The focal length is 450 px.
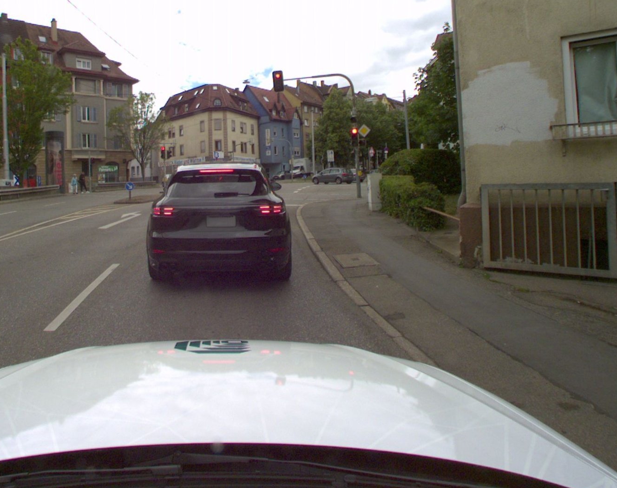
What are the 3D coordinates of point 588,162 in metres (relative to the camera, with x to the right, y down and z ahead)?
(3.35, -1.07, 6.46)

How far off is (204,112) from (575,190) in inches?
2580

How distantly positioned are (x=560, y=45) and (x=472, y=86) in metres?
1.06

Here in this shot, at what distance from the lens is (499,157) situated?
676 cm

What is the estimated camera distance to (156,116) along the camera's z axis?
150ft

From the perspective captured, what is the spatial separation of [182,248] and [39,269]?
9.11 ft

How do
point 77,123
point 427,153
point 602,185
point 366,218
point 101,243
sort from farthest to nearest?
point 77,123 → point 427,153 → point 366,218 → point 101,243 → point 602,185

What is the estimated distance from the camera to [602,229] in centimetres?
641

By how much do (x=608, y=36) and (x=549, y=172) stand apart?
5.84ft

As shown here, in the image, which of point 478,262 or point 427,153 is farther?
point 427,153

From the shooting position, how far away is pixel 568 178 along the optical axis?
6561 mm

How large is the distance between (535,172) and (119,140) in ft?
179

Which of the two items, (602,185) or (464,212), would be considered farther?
(464,212)

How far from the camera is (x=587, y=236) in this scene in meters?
6.51

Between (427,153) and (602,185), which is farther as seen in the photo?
(427,153)

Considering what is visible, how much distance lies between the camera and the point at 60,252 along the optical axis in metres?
7.87

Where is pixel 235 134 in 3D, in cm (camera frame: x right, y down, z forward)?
(-1179, -1703, 6922)

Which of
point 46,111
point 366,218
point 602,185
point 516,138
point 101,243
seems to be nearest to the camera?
point 602,185

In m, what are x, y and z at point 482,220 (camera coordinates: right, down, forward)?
(2.21, -0.38, 6.78)

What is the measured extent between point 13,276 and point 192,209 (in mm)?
3086

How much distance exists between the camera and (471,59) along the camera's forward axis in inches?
263

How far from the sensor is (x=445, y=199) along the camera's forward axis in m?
10.00

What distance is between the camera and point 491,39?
6.57 metres
